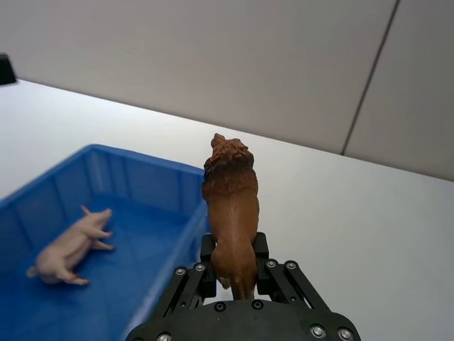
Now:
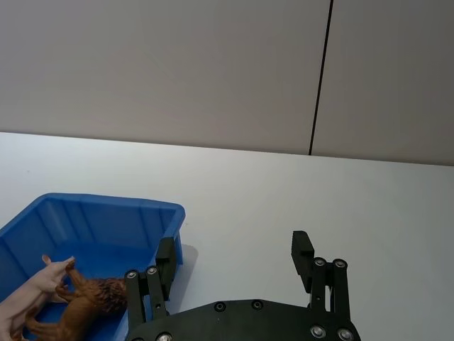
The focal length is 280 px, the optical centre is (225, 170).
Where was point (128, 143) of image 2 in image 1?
[165, 114]
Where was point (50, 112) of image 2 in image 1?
[95, 73]
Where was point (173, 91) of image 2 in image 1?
[219, 69]
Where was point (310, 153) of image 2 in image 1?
[343, 153]
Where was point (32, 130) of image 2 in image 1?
[75, 88]
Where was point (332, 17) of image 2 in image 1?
[395, 17]
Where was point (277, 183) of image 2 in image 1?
[308, 175]
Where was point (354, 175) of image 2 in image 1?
[386, 181]
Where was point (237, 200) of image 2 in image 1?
[267, 184]
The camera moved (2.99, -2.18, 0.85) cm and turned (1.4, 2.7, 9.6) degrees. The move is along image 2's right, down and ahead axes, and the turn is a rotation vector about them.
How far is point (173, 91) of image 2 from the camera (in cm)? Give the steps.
In image 1: (219, 69)
Lens distortion: small
With the camera's turn undone = (219, 69) rotated by (-1.4, -2.7, -9.6) degrees = (190, 80)
Parallax in x = 190 - 173 = 17 px
Pixels from centre = 190 - 225 = -35 px
Depth = (focal length · move right - pixels from centre · move ahead) / parallax = (280 · 2.99 - (-35) · 0.85) / 17 = (837.2 - (-29.75)) / 17 = 866.95 / 17 = 51.0 cm
